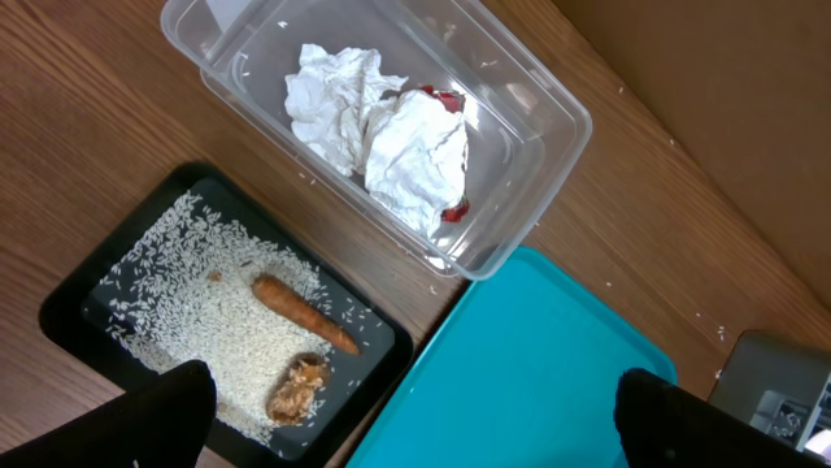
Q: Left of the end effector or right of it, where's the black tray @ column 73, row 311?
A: Left
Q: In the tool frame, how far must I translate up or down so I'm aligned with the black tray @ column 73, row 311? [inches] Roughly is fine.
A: Down by 6 in
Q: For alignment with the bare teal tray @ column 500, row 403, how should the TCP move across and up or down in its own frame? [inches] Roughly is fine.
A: Right by 4 in; down by 12 in
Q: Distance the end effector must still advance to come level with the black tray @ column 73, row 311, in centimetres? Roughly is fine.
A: 22 cm
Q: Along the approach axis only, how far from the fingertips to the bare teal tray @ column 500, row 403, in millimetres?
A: 268 mm
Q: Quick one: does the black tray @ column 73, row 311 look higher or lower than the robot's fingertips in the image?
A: Higher
